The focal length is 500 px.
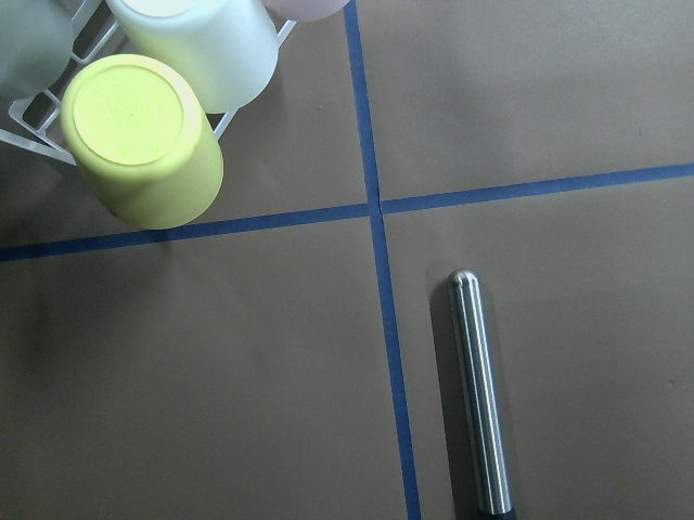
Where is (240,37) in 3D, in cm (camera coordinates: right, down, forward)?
(-5.2, -10.9, 24.4)

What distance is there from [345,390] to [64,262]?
22.6cm

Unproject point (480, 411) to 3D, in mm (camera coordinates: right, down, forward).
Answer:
(94, 105, 356)

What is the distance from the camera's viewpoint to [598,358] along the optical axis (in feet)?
1.239

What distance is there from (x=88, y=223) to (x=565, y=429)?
38.4 centimetres

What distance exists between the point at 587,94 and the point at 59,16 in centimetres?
35.6

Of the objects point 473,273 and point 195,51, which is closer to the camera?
point 195,51

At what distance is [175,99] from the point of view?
21.6 centimetres

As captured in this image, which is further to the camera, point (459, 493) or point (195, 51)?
point (459, 493)

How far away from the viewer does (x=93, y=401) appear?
368 millimetres

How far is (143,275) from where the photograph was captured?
0.369 metres

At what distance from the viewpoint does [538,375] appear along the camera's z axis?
1.236 ft

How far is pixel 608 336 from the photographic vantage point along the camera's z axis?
0.378m

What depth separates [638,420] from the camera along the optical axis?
0.379 metres

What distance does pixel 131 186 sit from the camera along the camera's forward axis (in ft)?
0.724

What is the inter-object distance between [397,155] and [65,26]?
22.6 centimetres

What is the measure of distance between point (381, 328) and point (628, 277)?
0.190m

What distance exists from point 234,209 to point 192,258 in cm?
4.7

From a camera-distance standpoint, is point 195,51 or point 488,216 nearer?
point 195,51

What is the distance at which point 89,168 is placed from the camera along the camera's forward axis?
213mm

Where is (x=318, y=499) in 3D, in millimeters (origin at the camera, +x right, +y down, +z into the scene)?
(-22, 175, 373)
